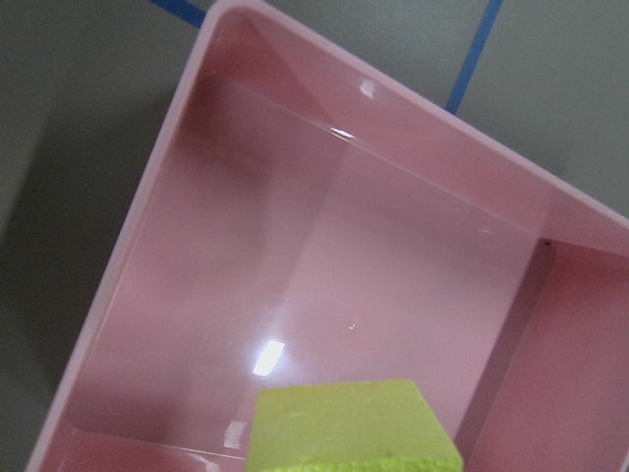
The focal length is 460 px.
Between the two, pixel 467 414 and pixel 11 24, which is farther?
pixel 467 414

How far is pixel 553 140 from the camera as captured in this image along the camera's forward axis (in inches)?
13.75

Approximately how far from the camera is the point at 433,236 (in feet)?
1.070

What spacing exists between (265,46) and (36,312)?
18.9 centimetres

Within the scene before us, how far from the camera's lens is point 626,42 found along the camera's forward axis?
14.04 inches

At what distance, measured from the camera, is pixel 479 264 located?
1.129ft

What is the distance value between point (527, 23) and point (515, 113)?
63mm

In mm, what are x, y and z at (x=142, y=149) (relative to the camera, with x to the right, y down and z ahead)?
(-96, -49, 254)

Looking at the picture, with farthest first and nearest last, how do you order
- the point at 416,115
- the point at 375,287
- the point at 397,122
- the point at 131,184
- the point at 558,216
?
the point at 375,287 → the point at 558,216 → the point at 131,184 → the point at 397,122 → the point at 416,115

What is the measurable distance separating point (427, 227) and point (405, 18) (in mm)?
138

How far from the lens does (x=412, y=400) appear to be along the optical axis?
13.6 centimetres

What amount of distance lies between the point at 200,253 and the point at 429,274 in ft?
0.536

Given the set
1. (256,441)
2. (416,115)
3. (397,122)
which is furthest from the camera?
(397,122)

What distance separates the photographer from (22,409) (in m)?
0.258

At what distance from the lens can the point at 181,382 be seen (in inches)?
11.13

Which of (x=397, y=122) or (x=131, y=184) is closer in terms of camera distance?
(x=397, y=122)

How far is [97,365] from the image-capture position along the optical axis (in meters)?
0.265

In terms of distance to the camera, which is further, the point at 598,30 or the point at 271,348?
the point at 598,30

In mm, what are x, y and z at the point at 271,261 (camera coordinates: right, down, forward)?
(-27, 15, 288)

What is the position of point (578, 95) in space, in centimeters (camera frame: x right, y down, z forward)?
(20.3, -10.9, 35.0)

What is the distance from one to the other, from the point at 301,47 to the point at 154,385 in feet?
0.699

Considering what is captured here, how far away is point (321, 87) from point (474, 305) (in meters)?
0.218

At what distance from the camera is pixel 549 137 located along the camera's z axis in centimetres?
34.8
